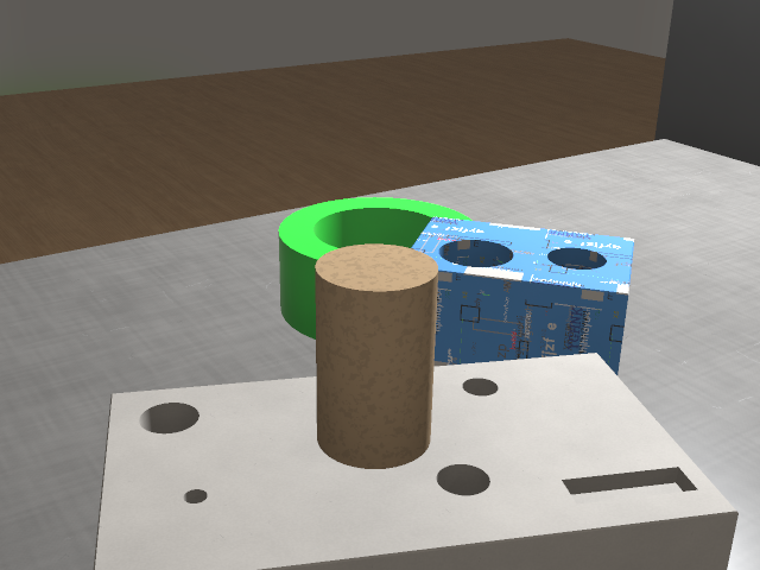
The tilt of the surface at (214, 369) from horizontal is 0°.
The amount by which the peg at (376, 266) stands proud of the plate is 61 mm.
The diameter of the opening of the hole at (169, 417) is 20 mm.
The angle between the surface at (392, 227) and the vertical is 0°.
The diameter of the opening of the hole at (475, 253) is 34 mm.
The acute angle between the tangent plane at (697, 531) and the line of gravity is 0°.
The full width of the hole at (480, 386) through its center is 13 mm.
